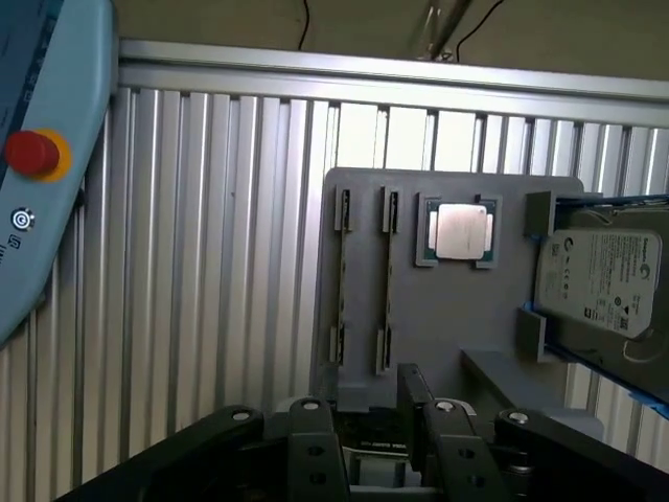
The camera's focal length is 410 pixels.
(1) For this image, is the camera closer to point (607, 278) or not, when compared with point (283, 314)?
Solution: yep
(2) How far does the camera sit from point (476, 297) (m)? Answer in a sentence.
Solution: From where the picture was taken, point (476, 297) is about 0.333 metres away.
(3) How far apart, point to point, are point (323, 64) and point (85, 116) (m)? Tell me briefly.
Solution: Point (323, 64) and point (85, 116) are 0.179 metres apart.
(4) how far between point (607, 278) and point (476, 297)
Give it in m. Answer in a sentence.
Solution: The real-world distance between point (607, 278) and point (476, 297) is approximately 0.103 metres.
(5) Which object has the greater depth, point (85, 116) or point (481, 157)? Answer in a sentence.
Solution: Of point (85, 116) and point (481, 157), the one farther from the camera is point (481, 157).
(6) How far away does point (323, 64) sit from the point where this was shot (m)? Tell me briefly.
Solution: Point (323, 64) lies at roughly 0.325 metres from the camera.
(7) From the camera, how far is point (309, 390) (m)? Tell me briefly.
Solution: The scene depth at point (309, 390) is 0.346 metres.
